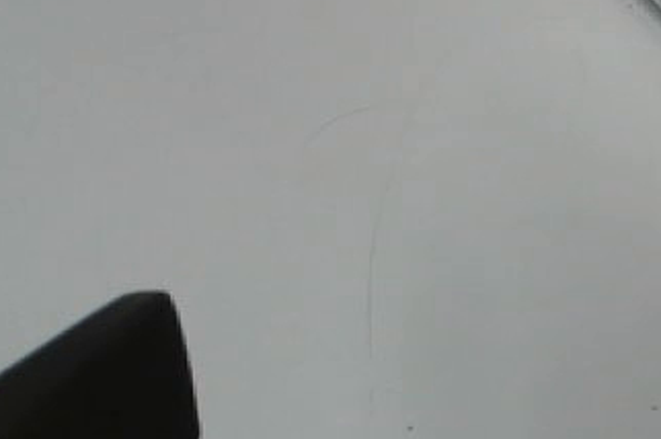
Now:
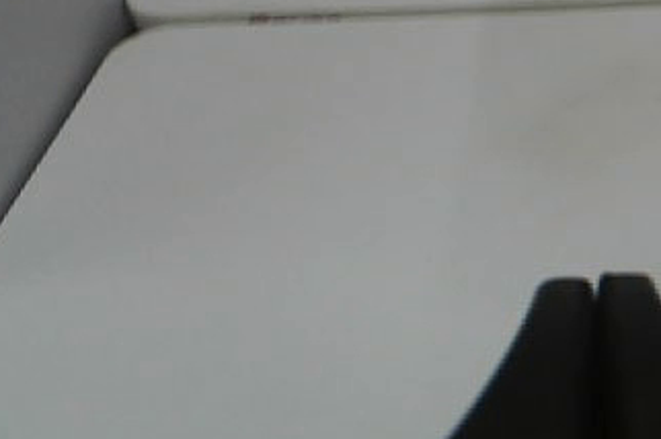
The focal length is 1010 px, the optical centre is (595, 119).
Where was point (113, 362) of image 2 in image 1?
out of view
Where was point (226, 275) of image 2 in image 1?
out of view
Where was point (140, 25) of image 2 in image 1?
out of view
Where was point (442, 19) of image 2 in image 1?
out of view
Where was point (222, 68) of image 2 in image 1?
out of view
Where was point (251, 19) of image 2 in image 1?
out of view
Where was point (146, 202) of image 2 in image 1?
out of view
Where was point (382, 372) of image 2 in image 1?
out of view
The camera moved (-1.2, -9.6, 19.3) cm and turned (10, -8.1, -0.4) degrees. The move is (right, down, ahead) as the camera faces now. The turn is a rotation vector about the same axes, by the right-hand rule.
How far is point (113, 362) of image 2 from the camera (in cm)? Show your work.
Match in image 1: out of view, so can't triangulate
Depth by eye ≈ 39.0 cm
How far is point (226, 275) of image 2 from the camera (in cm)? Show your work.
Match in image 1: out of view, so can't triangulate
Depth by eye ≈ 42.1 cm
